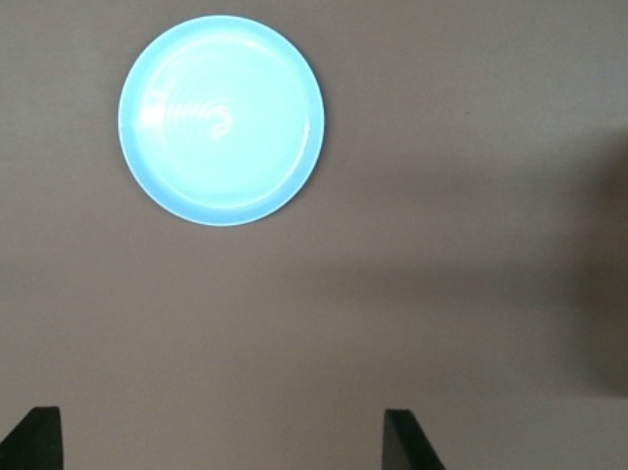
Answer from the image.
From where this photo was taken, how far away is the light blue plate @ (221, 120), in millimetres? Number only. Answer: 501
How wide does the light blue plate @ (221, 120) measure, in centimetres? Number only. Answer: 18.8
